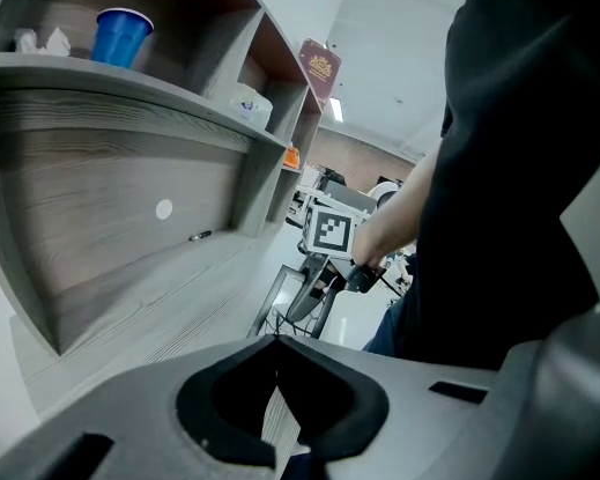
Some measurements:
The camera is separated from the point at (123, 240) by 25.4 centimetres.
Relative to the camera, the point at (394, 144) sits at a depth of 448.5 centimetres.
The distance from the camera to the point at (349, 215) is 25.3 centimetres.
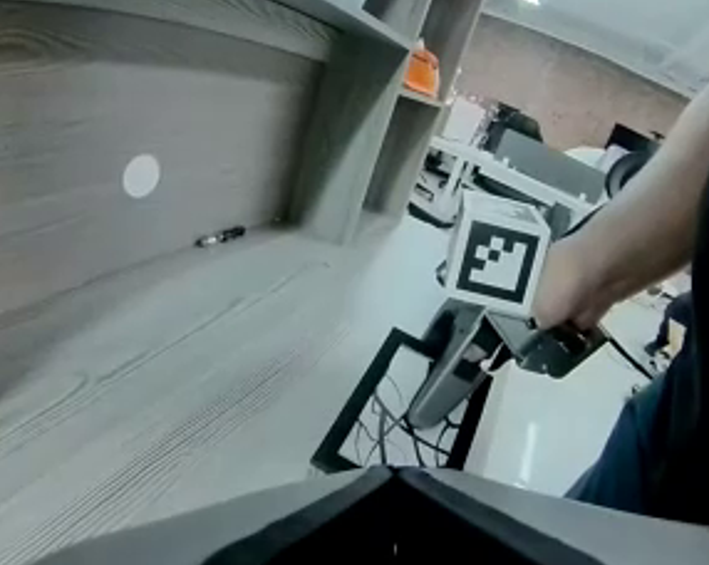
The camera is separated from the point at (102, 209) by 36.5 centimetres.
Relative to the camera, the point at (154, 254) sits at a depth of 46.0 centimetres.
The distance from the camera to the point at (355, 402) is 33.7 centimetres.
